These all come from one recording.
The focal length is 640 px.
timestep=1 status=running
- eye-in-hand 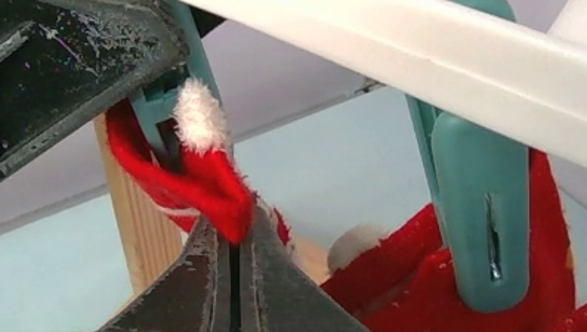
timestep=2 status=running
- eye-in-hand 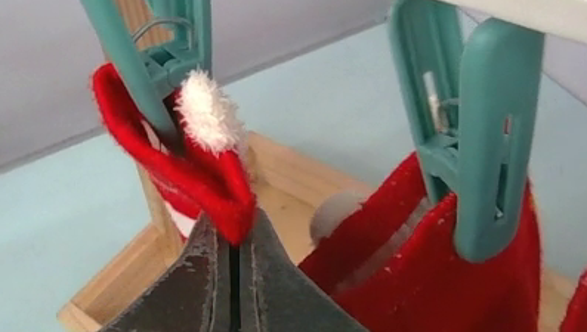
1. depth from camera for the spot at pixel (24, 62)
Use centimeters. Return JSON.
{"value_cm": 66.1}
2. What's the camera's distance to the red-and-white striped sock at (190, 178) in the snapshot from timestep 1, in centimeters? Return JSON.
{"value_cm": 13.0}
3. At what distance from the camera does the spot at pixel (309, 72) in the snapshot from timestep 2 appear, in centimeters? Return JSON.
{"value_cm": 72.4}
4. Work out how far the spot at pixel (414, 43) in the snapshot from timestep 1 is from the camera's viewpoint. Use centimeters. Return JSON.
{"value_cm": 10.1}
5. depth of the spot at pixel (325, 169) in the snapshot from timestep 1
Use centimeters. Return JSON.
{"value_cm": 70.9}
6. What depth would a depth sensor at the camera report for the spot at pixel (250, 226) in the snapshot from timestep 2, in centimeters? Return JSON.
{"value_cm": 12.2}
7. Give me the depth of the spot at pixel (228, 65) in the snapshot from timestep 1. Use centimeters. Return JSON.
{"value_cm": 76.0}
